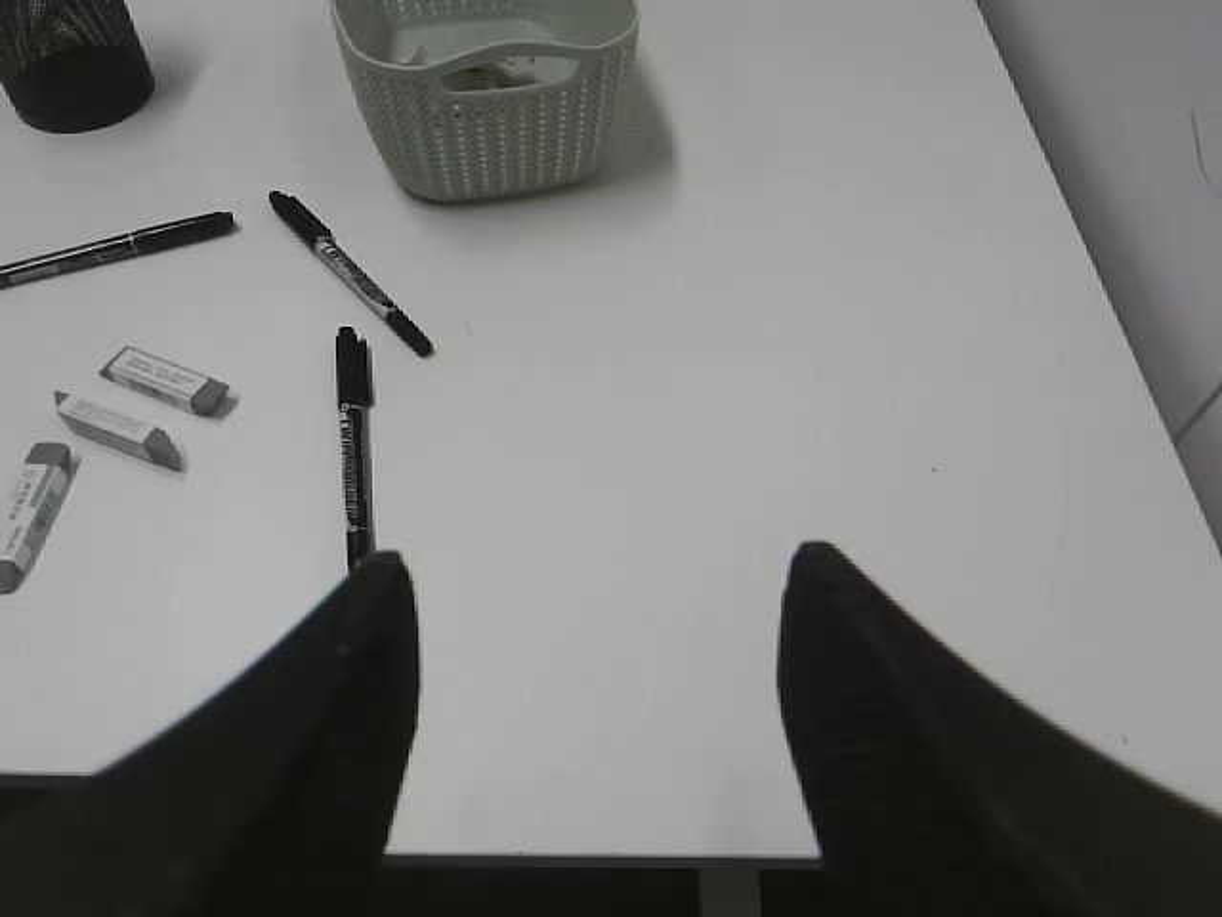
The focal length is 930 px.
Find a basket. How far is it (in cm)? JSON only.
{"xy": [485, 96], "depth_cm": 45.0}
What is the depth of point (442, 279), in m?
0.481
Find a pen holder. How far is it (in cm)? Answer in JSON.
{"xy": [73, 65], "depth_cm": 51.8}
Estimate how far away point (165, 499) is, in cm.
39.8
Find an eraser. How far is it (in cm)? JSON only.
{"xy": [138, 371], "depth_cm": 42.5}
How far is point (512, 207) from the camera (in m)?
0.515
